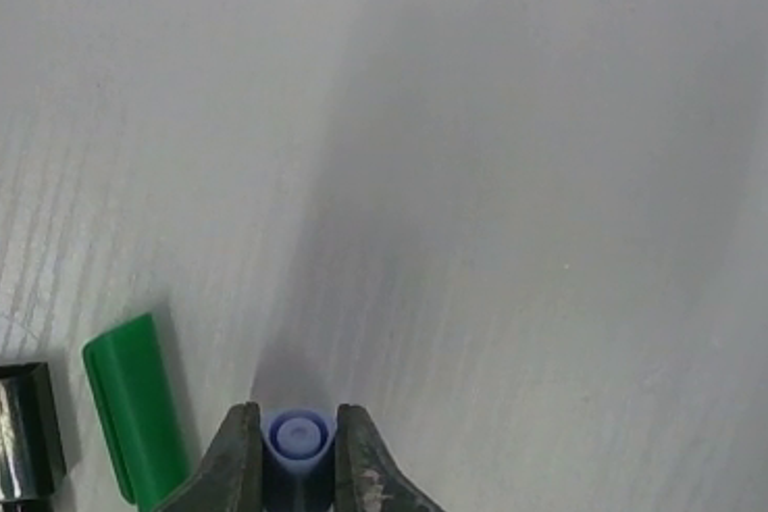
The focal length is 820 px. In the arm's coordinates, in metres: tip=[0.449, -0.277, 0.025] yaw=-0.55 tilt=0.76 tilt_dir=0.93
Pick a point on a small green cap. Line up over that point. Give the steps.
Small green cap: at (123, 361)
Spot straight below the gripper: (301, 423)
Gap right in the picture: about -0.031 m
Gap up in the picture: about 0.013 m
Picture right, in the arm's axes = (cos(yaw), sin(yaw)) = (cos(-0.55), sin(-0.55)) = (0.853, -0.523)
Picture up, in the arm's axes = (-sin(yaw), cos(yaw)) = (0.523, 0.853)
Move = gap right * picture right + gap up * picture up = -0.031 * (0.853, -0.523) + 0.013 * (0.523, 0.853) = (-0.020, 0.027) m
Target = tip + move = (0.449, -0.277) + (-0.020, 0.027) = (0.429, -0.250) m
Length of the move = sqrt((-0.020)^2 + 0.027^2) = 0.034 m
Lined up before the move (within 0.02 m)? 0.034 >= 0.02, so no
